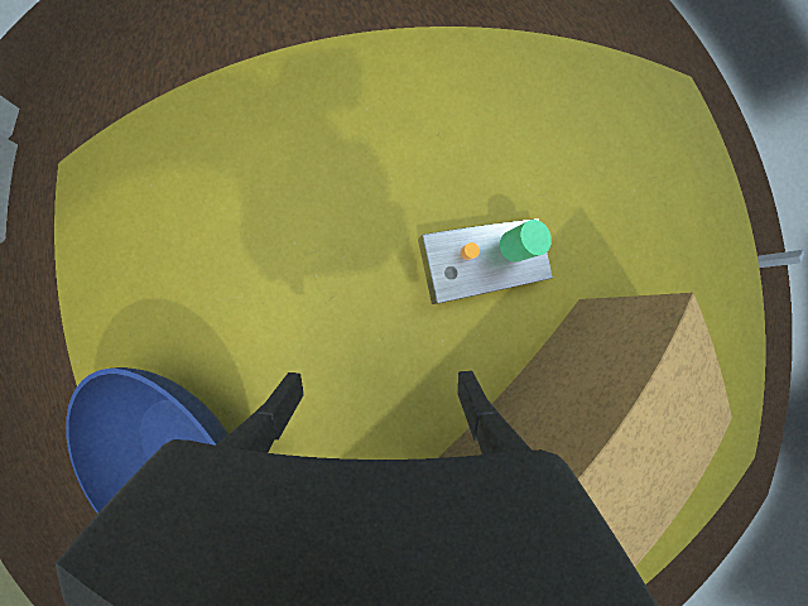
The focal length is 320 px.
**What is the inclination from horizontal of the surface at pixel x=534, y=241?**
0 deg.

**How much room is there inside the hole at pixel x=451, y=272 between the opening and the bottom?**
0.3 inches.

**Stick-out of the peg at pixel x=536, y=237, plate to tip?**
1.2 inches.

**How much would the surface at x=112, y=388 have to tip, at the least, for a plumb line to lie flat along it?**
25 deg.

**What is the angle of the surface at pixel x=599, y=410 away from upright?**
0 deg.

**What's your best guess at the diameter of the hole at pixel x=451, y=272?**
0.4 inches.

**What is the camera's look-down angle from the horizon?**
81 deg.

